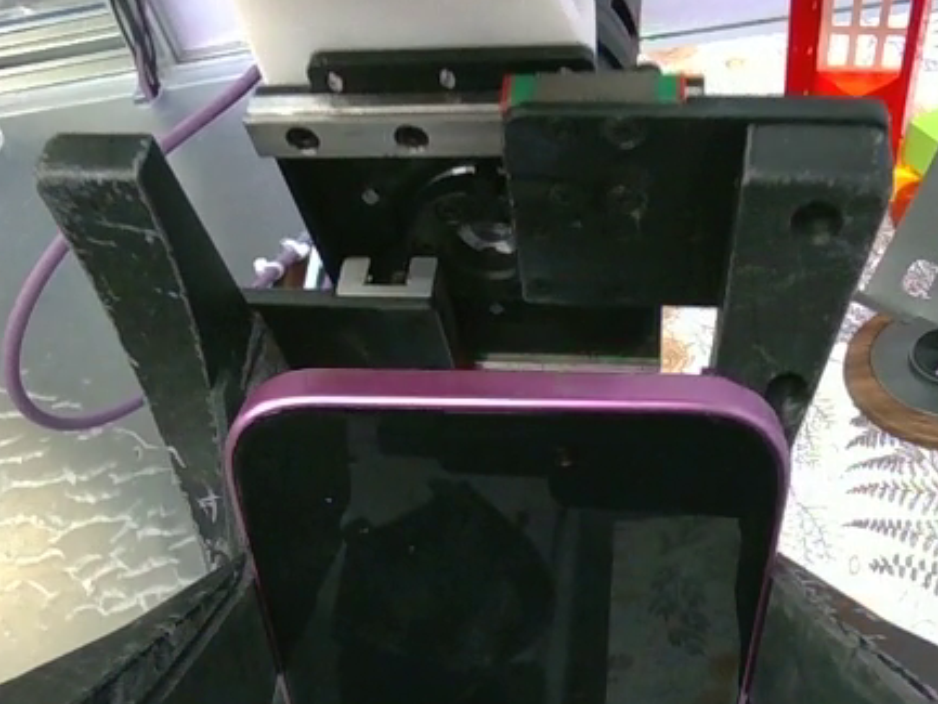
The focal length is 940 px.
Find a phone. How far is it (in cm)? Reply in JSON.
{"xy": [510, 527], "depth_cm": 12.0}
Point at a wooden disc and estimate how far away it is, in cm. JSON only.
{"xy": [936, 432], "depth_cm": 42.6}
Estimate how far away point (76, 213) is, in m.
0.156
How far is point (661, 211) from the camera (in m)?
0.150
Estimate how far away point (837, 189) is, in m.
0.133
